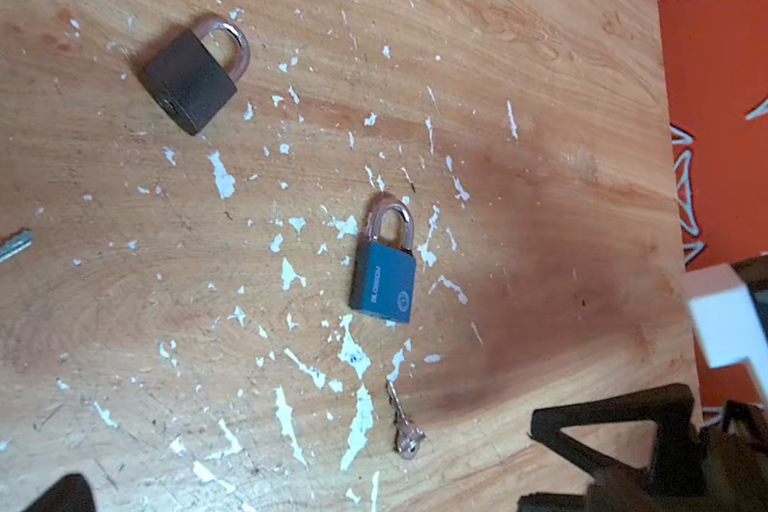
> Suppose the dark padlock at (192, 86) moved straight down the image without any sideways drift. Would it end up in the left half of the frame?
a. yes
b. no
a.
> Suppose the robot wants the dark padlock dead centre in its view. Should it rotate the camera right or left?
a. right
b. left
b.
